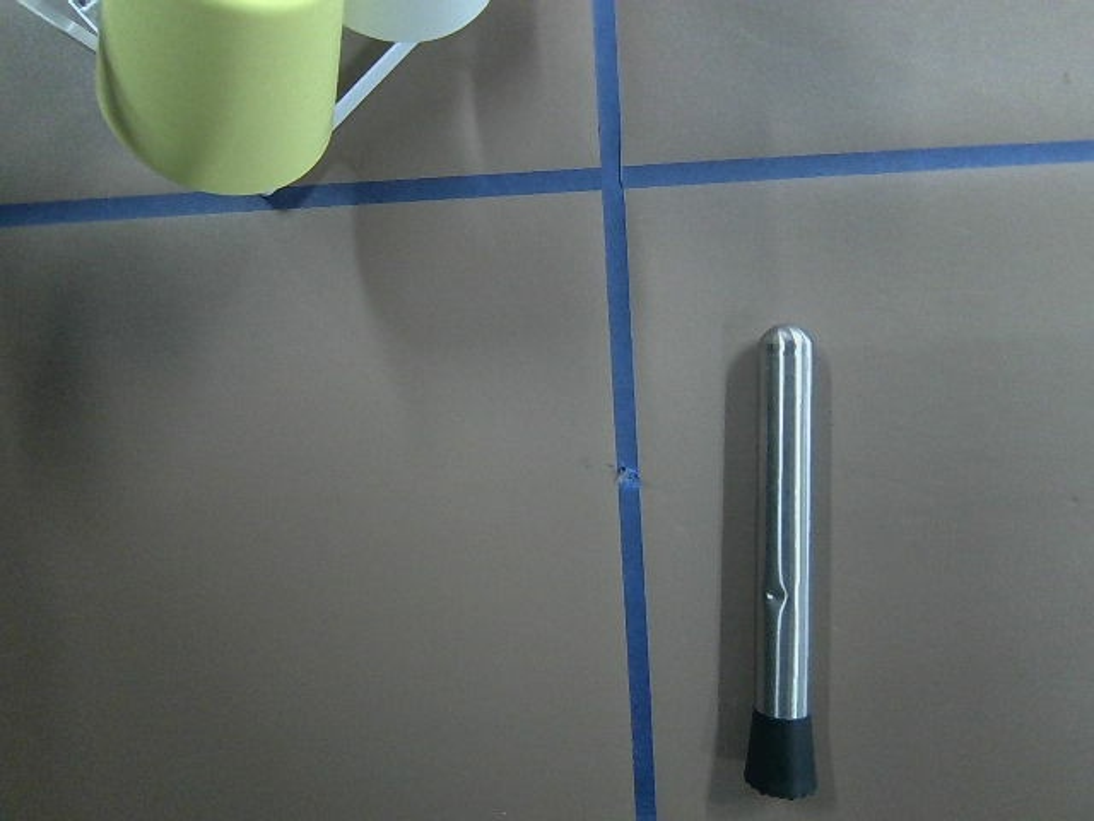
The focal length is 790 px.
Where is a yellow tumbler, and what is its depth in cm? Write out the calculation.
Pixel: (217, 89)
Endpoints: (98, 96), (334, 96)
Size in pixels = 334 − 98 = 236 px
True size ≈ 7.1 cm
Distance from the camera = focal length × true size ÷ size in pixels = 790 × 7.1 ÷ 236 = 23.8 cm
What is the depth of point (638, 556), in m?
0.368
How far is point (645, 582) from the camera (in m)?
0.369
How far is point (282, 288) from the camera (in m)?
0.355
